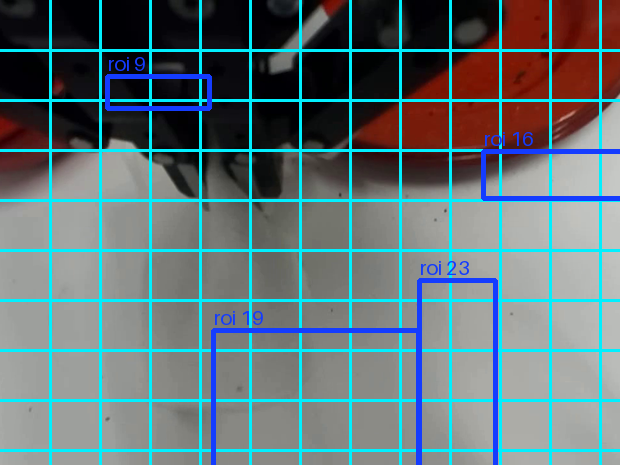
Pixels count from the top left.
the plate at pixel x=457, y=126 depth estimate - 11.4 inches
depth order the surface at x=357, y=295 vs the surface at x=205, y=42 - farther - The surface at x=357, y=295
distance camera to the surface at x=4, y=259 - 13.2 inches
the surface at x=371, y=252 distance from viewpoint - 11.0 inches
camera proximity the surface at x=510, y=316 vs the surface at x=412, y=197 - The surface at x=510, y=316
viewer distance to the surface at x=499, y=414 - 9.0 inches
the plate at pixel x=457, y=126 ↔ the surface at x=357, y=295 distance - 4.8 inches
